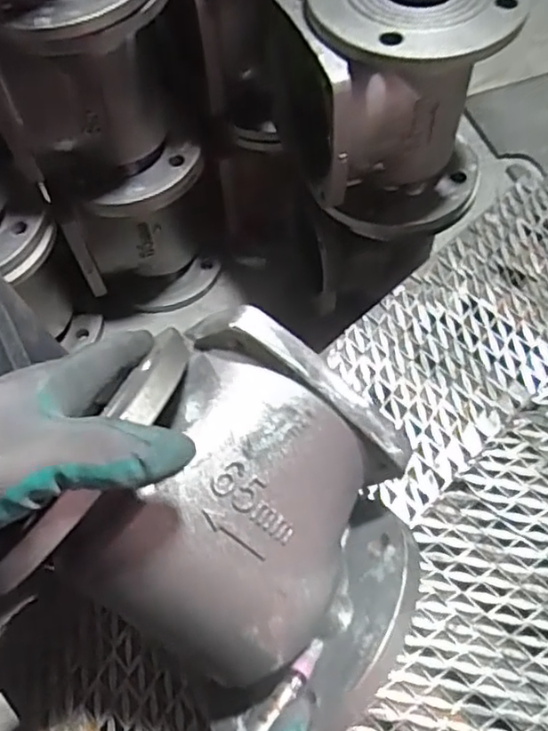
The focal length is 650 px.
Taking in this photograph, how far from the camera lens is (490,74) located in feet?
3.928

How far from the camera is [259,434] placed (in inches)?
13.78

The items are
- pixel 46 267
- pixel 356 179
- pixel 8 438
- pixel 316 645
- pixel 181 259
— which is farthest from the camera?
pixel 181 259

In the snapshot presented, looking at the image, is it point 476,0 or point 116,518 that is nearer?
point 116,518

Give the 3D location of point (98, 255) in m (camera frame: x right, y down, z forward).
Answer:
(-0.230, -0.142, 0.849)

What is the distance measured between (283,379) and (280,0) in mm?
450

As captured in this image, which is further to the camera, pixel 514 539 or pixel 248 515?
pixel 514 539

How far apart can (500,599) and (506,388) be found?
0.629ft

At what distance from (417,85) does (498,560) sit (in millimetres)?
407

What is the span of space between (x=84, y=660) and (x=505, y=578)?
0.337m

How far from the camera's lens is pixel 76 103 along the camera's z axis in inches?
25.40

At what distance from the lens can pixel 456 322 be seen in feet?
2.079

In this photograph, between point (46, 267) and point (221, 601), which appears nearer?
point (221, 601)

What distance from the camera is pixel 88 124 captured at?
67.4 cm

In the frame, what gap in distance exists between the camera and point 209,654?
354 millimetres

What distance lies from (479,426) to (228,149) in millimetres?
473

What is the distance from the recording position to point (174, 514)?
1.076ft

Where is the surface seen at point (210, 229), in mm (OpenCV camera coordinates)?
(-89, -189, 913)

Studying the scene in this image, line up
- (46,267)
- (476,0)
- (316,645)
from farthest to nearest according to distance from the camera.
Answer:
1. (46,267)
2. (476,0)
3. (316,645)

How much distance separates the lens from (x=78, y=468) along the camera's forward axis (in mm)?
264

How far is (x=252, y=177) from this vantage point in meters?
0.851

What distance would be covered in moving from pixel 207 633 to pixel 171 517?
0.235 ft

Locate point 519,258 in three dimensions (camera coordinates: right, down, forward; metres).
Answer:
(0.251, -0.109, 0.668)
